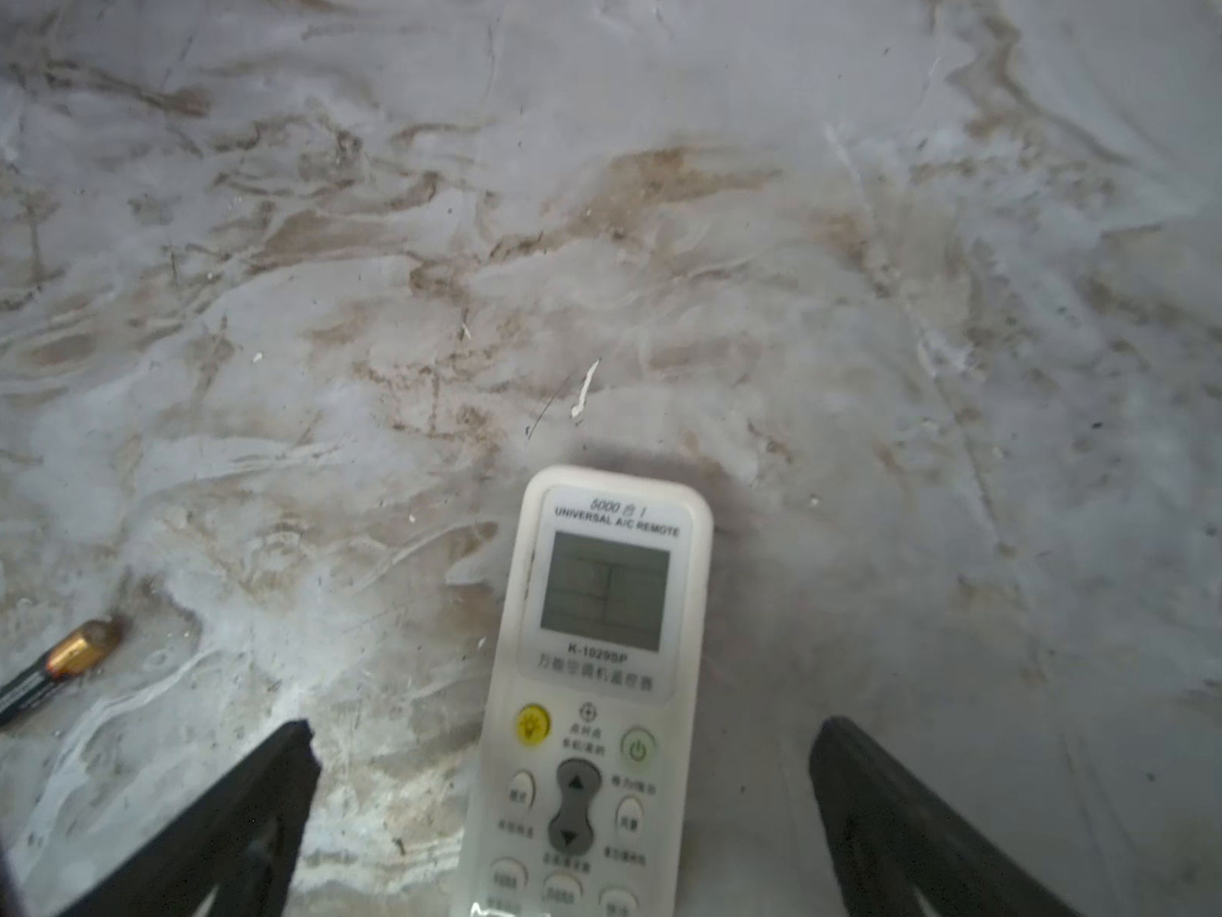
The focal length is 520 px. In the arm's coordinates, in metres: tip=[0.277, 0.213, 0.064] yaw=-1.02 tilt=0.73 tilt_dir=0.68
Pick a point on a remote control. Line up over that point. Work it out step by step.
Remote control: pixel (570, 845)
Spot straight below the gripper: (576, 711)
Offset right in the image ≈ -0.001 m
Offset up in the image ≈ -0.027 m
Image right, in the arm's axes = (cos(yaw), sin(yaw)) = (cos(-1.02), sin(-1.02)) = (0.523, -0.852)
Image up, in the arm's axes = (-sin(yaw), cos(yaw)) = (0.852, 0.523)
Move = offset right * image right + offset up * image up = -0.001 * (0.523, -0.852) + (-0.027) * (0.852, 0.523) = (-0.024, -0.013) m
New position = tip + move = (0.277, 0.213) + (-0.024, -0.013) = (0.253, 0.200) m
Length of the move = sqrt((-0.024)^2 + (-0.013)^2) = 0.027 m
Lined up before moving (within 0.02 m)? 0.027 >= 0.02, so no
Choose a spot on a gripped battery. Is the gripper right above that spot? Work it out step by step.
Gripped battery: pixel (92, 641)
Spot straight below the gripper: (576, 711)
Offset right in the image ≈ -0.143 m
Offset up in the image ≈ 0.014 m
Image right, in the arm's axes = (cos(yaw), sin(yaw)) = (cos(-1.02), sin(-1.02)) = (0.523, -0.852)
Image up, in the arm's axes = (-sin(yaw), cos(yaw)) = (0.852, 0.523)
Move = offset right * image right + offset up * image up = -0.143 * (0.523, -0.852) + 0.014 * (0.852, 0.523) = (-0.063, 0.129) m
New position = tip + move = (0.277, 0.213) + (-0.063, 0.129) = (0.214, 0.342) m
Length of the move = sqrt((-0.063)^2 + 0.129^2) = 0.144 m
Lined up (within 0.02 m)? 0.144 >= 0.02, so no
